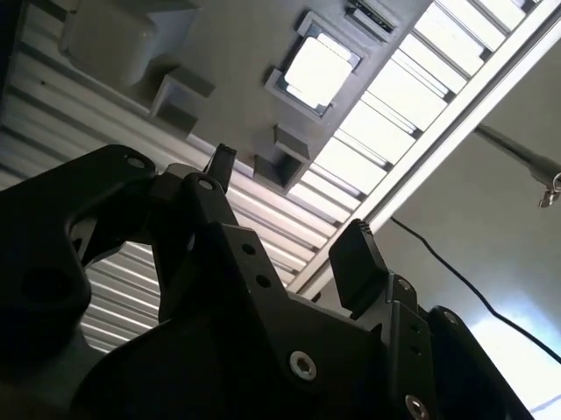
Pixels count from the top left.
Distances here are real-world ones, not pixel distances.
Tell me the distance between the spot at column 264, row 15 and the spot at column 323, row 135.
It comes to 10.7 centimetres.
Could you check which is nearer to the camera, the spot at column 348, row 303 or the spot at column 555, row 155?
Pretty sure it's the spot at column 348, row 303.
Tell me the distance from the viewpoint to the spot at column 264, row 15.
25.8 centimetres or so.
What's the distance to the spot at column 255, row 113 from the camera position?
That's 29.7 centimetres.
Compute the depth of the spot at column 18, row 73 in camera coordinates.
About 28.3 centimetres from the camera.
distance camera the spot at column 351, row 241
About 14.5 centimetres from the camera.
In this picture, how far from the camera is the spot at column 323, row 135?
That's 30.8 centimetres.
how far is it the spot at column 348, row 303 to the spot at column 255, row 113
Estimated: 21.1 centimetres.
